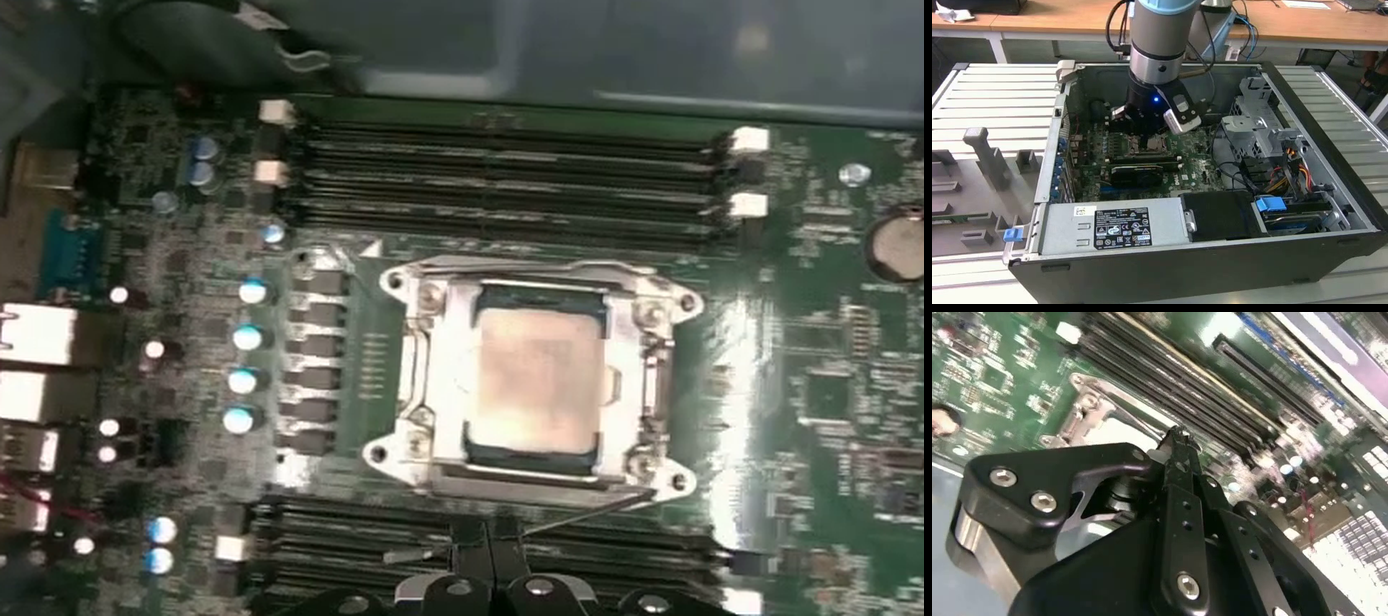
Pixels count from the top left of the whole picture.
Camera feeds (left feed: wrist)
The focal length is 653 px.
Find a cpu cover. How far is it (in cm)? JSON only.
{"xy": [647, 372], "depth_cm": 20.0}
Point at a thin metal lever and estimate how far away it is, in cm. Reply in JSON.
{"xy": [622, 502], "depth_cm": 20.0}
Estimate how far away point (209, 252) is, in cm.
21.8
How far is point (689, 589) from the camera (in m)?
0.192
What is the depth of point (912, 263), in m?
0.199
